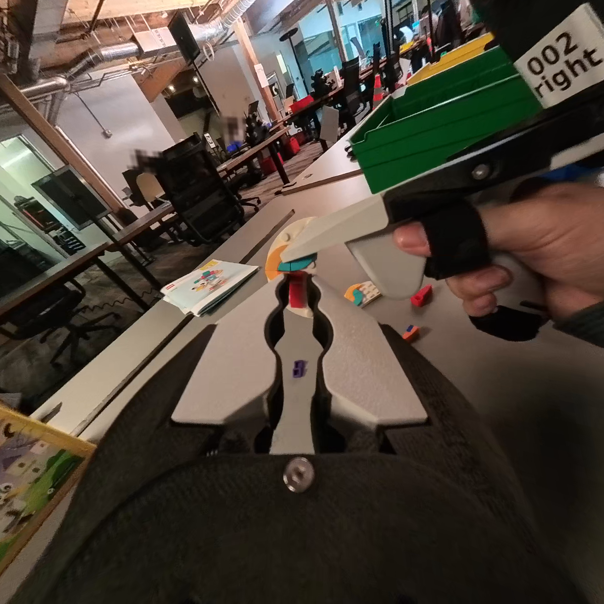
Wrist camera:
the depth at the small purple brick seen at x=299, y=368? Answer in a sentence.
The small purple brick seen at x=299, y=368 is at a depth of 230 mm.
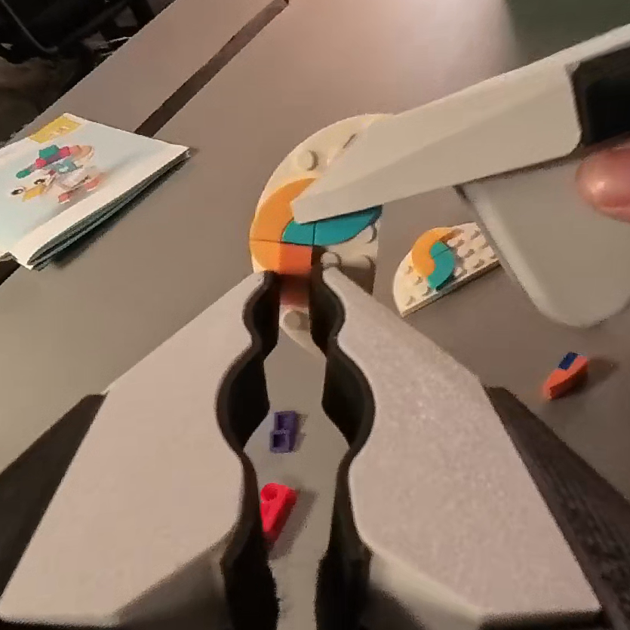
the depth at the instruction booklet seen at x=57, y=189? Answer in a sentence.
The instruction booklet seen at x=57, y=189 is at a depth of 400 mm.
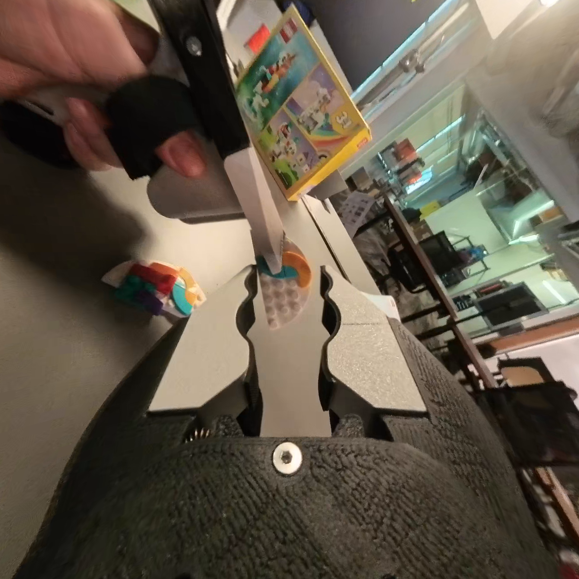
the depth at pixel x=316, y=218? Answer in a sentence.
Pixel x=316, y=218 is at a depth of 451 mm.
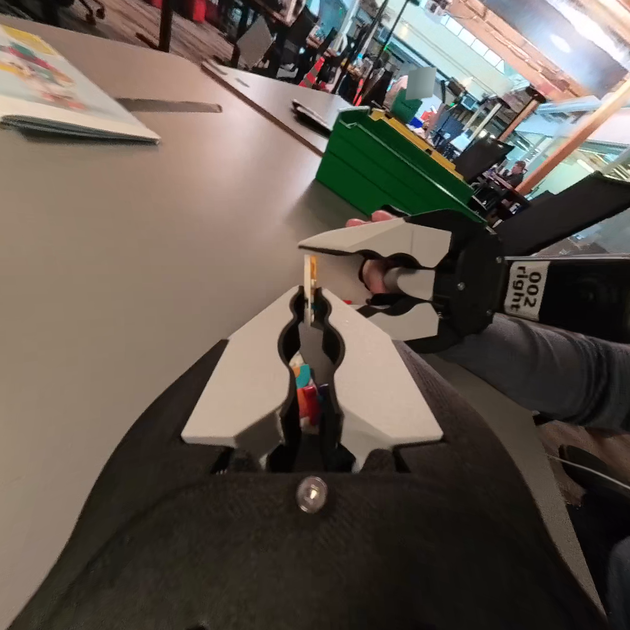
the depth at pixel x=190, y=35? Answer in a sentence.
Pixel x=190, y=35 is at a depth of 3665 mm.
